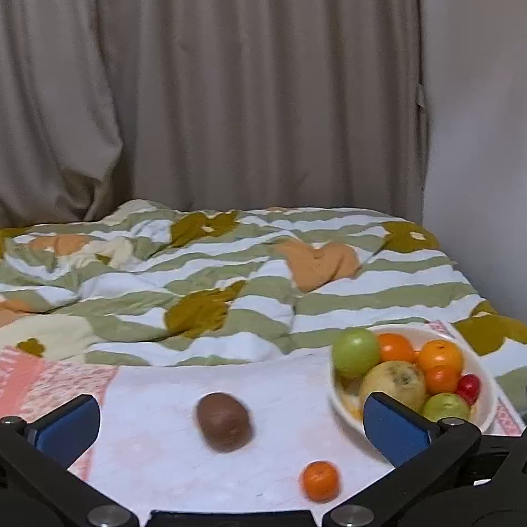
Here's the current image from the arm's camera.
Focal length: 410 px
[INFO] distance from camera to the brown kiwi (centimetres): 38.9
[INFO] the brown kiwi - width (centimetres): 5.3
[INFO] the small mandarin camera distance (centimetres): 33.2
